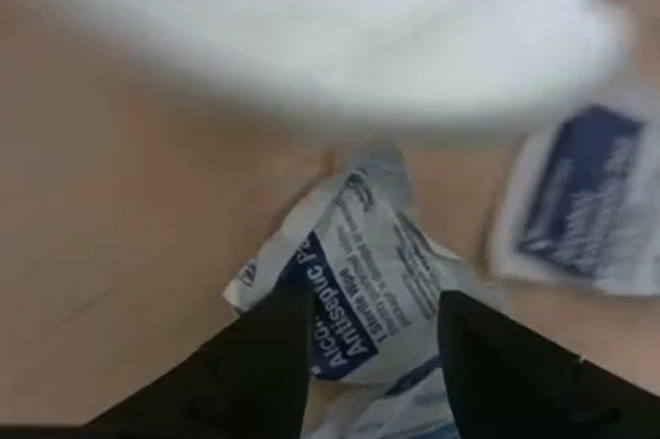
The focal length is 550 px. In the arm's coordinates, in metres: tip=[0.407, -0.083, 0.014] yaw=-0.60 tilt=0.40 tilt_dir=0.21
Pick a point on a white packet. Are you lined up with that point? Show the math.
White packet: at (611, 227)
Where the gripper would land: (366, 312)
Error right in the image ≈ 0.053 m
Error up in the image ≈ 0.016 m
Image right, in the arm's axes = (cos(yaw), sin(yaw)) = (cos(-0.60), sin(-0.60)) = (0.825, -0.565)
Image up, in the arm's axes = (-sin(yaw), cos(yaw)) = (0.565, 0.825)
Move = error right · image right + error up · image up = 0.053 · (0.825, -0.565) + 0.016 · (0.565, 0.825) = (0.053, -0.017) m
Target = tip + move = (0.407, -0.083) + (0.053, -0.017) = (0.460, -0.100) m
Length of the move = √(0.053² + (-0.017)²) = 0.056 m
Lined up (within 0.02 m)? 0.056 ≥ 0.02, so no
